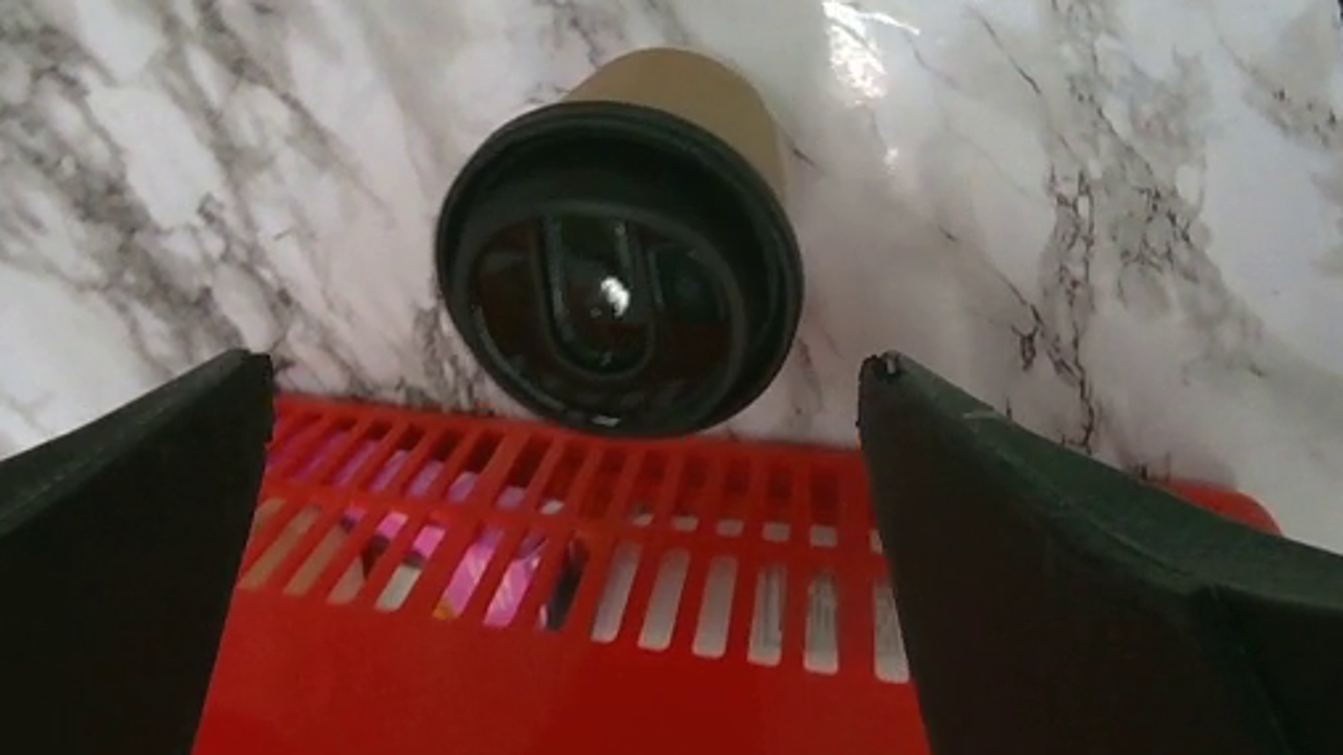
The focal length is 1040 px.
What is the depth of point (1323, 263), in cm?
30.0
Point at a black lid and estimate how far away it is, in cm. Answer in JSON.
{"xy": [615, 250], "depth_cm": 23.1}
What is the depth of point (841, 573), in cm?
30.5
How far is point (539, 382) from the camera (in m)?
0.251
